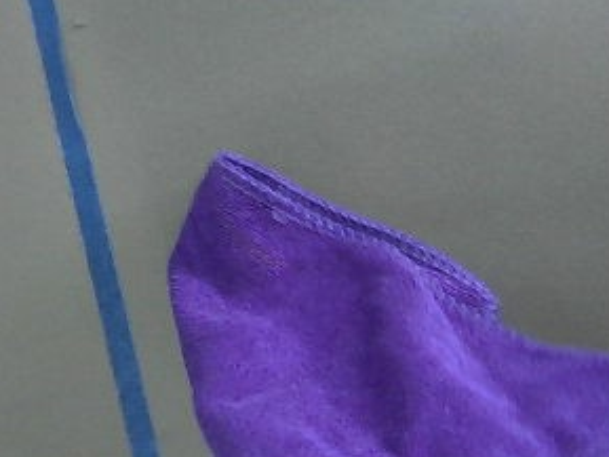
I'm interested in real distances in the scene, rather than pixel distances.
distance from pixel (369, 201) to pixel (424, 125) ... 3.0cm.
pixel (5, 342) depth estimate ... 34.5cm.
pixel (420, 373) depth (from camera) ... 28.0cm.
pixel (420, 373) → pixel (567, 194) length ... 7.9cm.
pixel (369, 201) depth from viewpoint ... 32.3cm.
